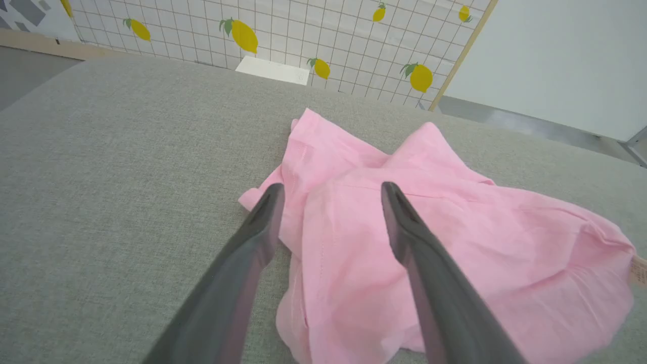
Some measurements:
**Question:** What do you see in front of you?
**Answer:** A crumpled piece of pink fabric lies on a grey surface between two dark gripper fingers, with a white grid-patterned material decorated with yellow lemons behind it.

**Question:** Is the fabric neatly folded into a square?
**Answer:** No, it is lying crumpled and spread out.

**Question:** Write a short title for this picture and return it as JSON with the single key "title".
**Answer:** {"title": "Pink Cloth on a Grey Surface"}

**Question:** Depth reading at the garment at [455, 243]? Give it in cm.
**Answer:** 16.1

